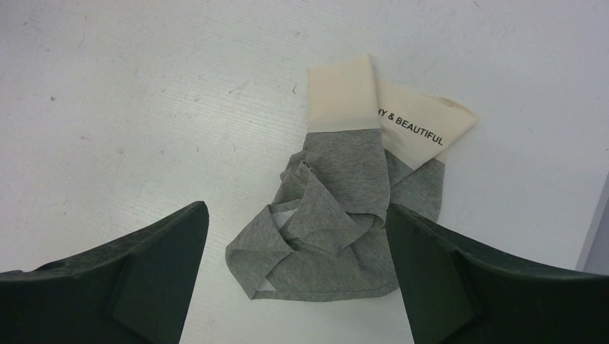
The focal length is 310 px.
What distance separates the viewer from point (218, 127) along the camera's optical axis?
1.057ft

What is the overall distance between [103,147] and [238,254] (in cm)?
18.5

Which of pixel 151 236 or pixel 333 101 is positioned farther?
pixel 333 101

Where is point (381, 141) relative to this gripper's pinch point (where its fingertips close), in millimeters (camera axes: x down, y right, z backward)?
(-47, 78, -143)

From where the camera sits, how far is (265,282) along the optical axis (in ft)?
1.036

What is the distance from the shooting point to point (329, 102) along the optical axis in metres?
0.306

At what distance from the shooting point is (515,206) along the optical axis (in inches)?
12.31

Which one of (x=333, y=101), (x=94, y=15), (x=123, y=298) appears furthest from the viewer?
(x=94, y=15)

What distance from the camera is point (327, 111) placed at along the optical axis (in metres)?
0.303

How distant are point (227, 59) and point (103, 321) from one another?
0.297m

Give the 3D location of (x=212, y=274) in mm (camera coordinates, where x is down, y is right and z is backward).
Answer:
(106, -92, -320)

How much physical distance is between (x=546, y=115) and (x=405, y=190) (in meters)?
0.167

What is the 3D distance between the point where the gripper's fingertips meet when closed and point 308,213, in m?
0.107

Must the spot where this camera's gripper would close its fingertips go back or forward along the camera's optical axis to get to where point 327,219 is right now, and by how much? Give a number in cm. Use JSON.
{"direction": "forward", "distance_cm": 10.9}

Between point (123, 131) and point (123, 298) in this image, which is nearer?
point (123, 298)

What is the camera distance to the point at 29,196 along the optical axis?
1.069 ft

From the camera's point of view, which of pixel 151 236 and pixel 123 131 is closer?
pixel 151 236

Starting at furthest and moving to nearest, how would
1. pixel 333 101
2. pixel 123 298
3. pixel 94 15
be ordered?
1. pixel 94 15
2. pixel 333 101
3. pixel 123 298

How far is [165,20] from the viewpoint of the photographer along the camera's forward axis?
0.326 metres

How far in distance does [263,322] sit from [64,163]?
0.268 m

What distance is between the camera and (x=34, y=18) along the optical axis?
1.080 ft

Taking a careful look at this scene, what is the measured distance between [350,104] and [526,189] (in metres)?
0.201

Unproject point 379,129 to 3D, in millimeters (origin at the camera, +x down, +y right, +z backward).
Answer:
(-40, 72, -292)

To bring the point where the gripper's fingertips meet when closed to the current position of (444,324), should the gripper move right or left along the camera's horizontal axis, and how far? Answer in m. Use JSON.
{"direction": "right", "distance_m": 0.044}

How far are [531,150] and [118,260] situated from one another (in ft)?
1.205

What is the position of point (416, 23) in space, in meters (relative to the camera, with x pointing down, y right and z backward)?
(-0.153, 0.118, -0.318)

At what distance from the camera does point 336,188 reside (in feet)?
0.965
